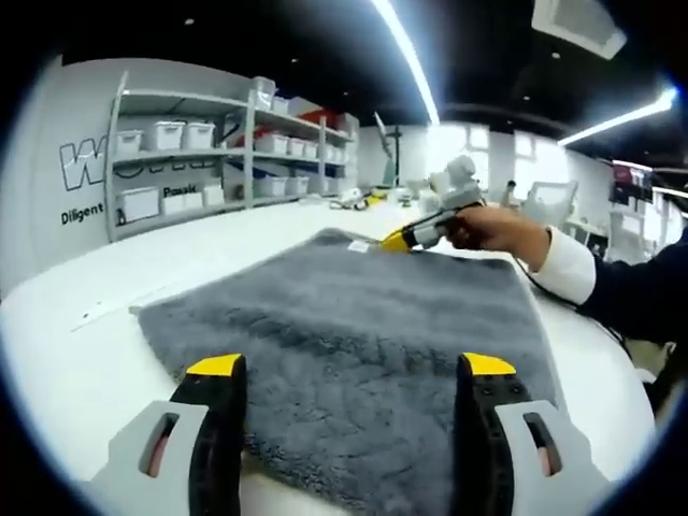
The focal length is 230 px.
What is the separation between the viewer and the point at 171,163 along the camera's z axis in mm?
1728

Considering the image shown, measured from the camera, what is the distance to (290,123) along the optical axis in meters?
2.639

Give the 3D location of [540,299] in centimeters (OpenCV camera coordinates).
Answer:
(26.8, 5.6, 23.4)

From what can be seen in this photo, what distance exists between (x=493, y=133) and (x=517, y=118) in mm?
791

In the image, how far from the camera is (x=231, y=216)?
804mm

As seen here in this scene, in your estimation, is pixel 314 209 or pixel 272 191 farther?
pixel 272 191

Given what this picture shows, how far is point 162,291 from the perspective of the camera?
0.224 m

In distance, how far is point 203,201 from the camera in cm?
200.6

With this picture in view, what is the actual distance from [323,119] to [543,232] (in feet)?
11.831

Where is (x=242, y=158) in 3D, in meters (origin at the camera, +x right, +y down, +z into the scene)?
(-1.353, -1.287, 2.515)

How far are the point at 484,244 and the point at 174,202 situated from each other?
2.320 meters

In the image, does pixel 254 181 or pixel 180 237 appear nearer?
pixel 180 237

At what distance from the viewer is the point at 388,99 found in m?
3.822

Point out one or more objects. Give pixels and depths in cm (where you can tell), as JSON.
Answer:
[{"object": "white label", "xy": [358, 246], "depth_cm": 36.9}, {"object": "grey fluffy towel", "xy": [344, 323]}, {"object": "white table", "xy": [75, 355]}]

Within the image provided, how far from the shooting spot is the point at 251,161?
2.109 metres

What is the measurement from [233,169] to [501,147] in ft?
18.152

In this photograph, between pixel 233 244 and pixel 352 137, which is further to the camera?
pixel 352 137

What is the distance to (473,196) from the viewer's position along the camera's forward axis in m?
0.296
